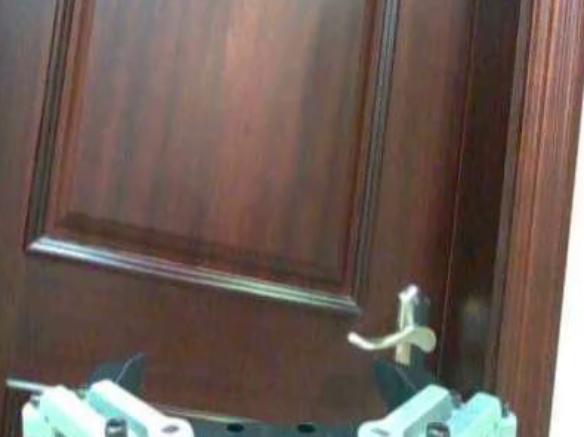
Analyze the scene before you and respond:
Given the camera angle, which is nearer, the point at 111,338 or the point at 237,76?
the point at 111,338

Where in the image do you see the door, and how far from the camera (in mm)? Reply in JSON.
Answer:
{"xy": [229, 117], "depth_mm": 621}

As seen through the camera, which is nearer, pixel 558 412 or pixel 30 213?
pixel 30 213

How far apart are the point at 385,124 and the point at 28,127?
0.460 meters

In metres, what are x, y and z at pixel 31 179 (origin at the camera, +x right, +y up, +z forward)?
(-0.320, 0.036, 0.557)

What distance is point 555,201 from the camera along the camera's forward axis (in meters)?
0.593

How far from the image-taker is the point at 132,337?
1.912 ft

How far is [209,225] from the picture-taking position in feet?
2.008

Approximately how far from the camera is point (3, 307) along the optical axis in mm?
546

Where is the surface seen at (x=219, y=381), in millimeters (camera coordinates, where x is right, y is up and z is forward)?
(-94, -156, 609)

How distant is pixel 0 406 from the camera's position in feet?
1.784

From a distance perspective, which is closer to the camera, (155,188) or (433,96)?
(155,188)

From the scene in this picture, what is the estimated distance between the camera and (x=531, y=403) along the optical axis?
0.576m

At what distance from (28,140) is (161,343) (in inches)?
9.81

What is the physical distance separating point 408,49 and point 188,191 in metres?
0.334

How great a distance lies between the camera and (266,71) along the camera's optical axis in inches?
24.96

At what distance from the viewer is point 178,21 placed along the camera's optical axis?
606mm

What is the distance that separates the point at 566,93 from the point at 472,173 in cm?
12.3
